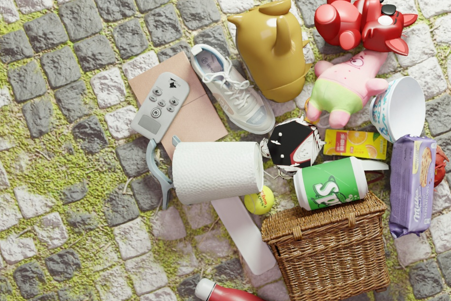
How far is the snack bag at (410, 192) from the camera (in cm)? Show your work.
Edges: (408, 135), (402, 236)
True size ~ 19.9 cm
Size in the image = sqrt((408 - 402)**2 + (236 - 135)**2) = 101 px
Focal length ~ 440 px
Depth = focal length * true size / size in the image = 440 * 19.9 / 101 = 86.7 cm
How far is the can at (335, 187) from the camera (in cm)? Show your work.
Edges: (295, 193), (365, 176)
True size ~ 14.7 cm
Size in the image = sqrt((365 - 295)**2 + (193 - 176)**2) = 72 px
Depth = focal length * true size / size in the image = 440 * 14.7 / 72 = 89.8 cm
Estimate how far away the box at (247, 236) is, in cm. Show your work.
Edges: (223, 198), (267, 271)
True size ~ 18.9 cm
Size in the image = sqrt((267 - 223)**2 + (271 - 198)**2) = 85 px
Depth = focal length * true size / size in the image = 440 * 18.9 / 85 = 97.8 cm
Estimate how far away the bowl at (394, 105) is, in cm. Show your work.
Edges: (394, 79), (394, 143)
True size ~ 13.2 cm
Size in the image = 143 - 79 = 64 px
Depth = focal length * true size / size in the image = 440 * 13.2 / 64 = 90.8 cm
